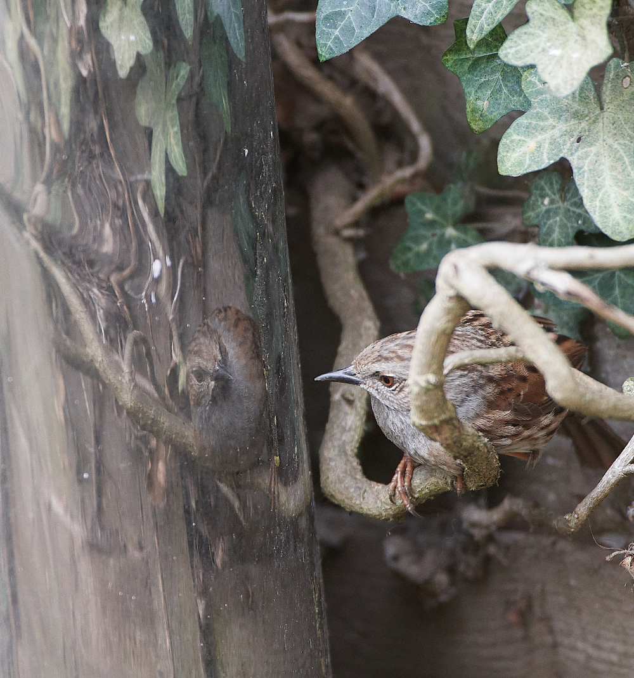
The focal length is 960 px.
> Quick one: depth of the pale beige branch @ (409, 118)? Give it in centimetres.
46.4 cm, roughly.
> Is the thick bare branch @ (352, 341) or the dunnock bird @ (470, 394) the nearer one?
That's the dunnock bird.
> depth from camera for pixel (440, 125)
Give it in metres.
Close to 0.466 m.
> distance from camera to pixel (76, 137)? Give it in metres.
About 0.259 m.
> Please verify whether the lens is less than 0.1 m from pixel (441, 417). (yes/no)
No
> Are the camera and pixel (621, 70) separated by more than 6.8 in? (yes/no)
Yes
